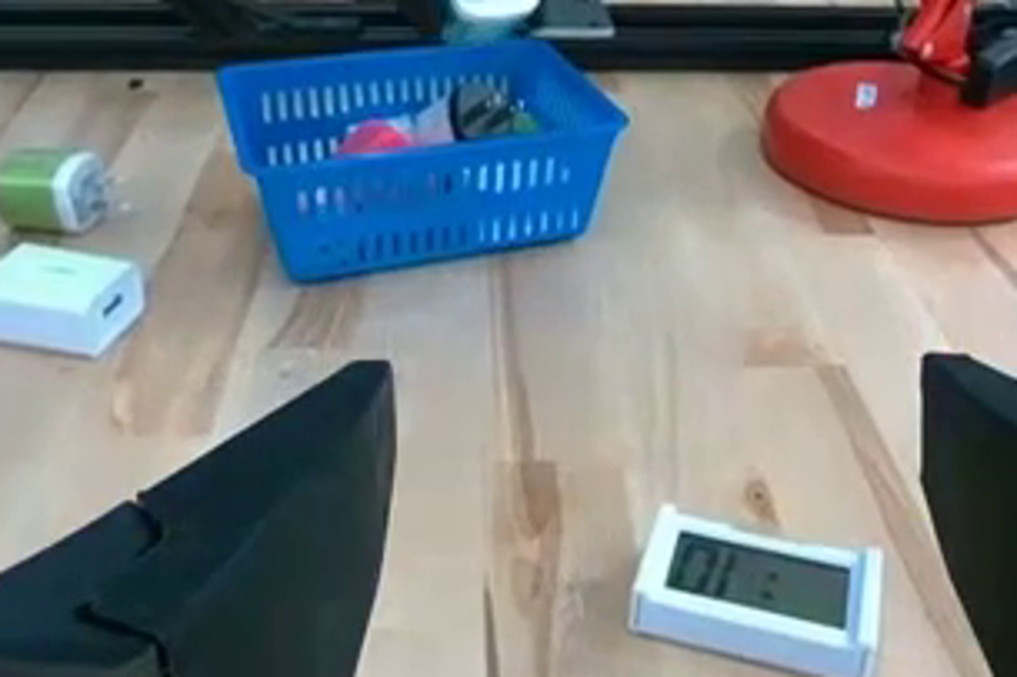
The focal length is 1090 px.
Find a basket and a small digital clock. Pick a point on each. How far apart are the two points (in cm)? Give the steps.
Basket: pixel (475, 195), depth ≈ 42.9 cm
Small digital clock: pixel (751, 595), depth ≈ 28.1 cm
Difference in the image plane ≈ 13.8 cm
Depth difference = 42.9 - 28.1 = 14.8 cm
Straight-line distance = √(difference in the image plane² + depth difference²) = √(13.8² + 14.8²) = 20.2 cm
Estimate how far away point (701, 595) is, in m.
0.28
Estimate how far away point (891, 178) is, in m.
0.49
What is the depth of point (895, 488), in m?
0.34
